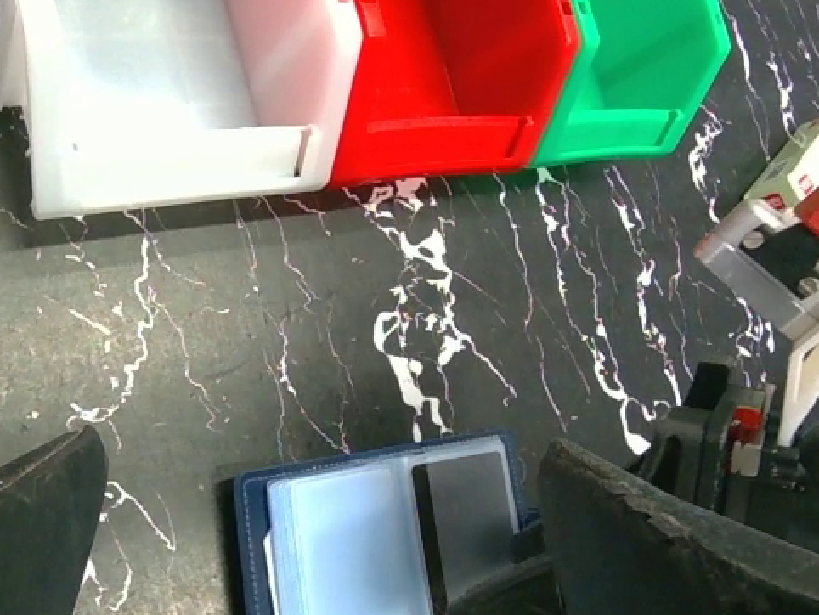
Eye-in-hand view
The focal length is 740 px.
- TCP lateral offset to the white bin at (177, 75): Left by 2.5 in
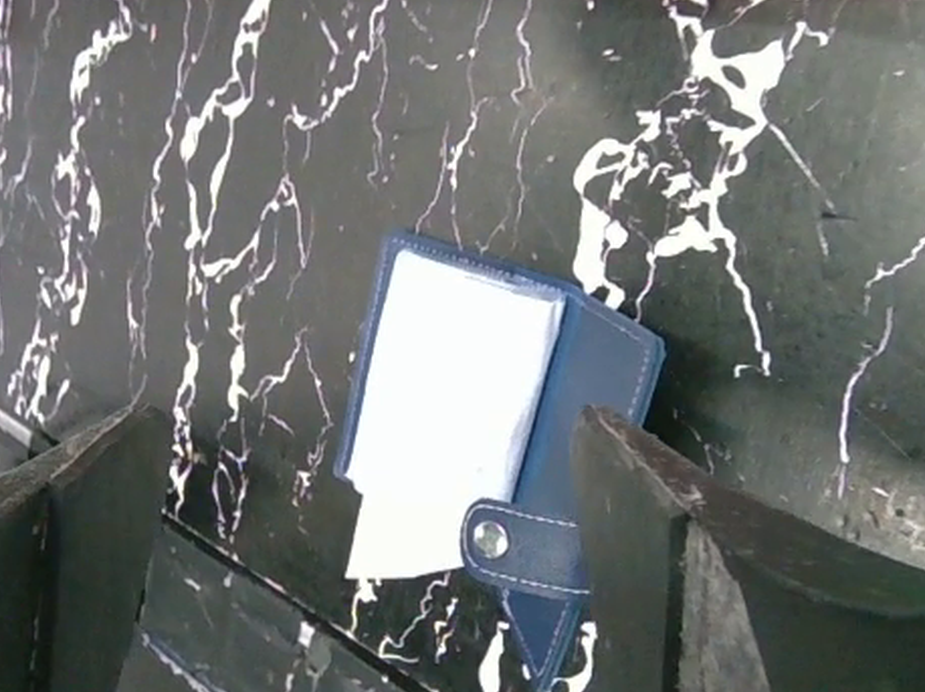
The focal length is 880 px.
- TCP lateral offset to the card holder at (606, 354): Right by 2.8 in
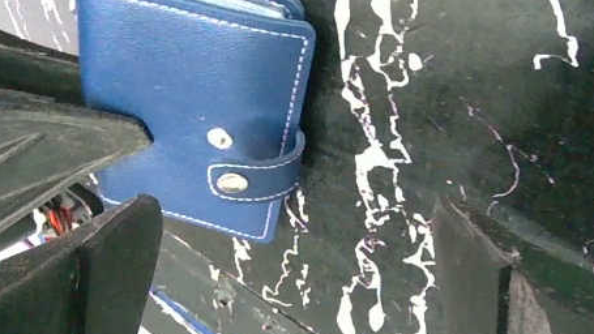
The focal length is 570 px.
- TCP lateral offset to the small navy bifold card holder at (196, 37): Left by 1.1 in
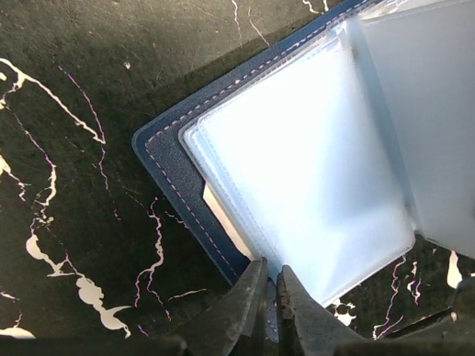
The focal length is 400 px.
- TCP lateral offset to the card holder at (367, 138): Right by 1.4 in
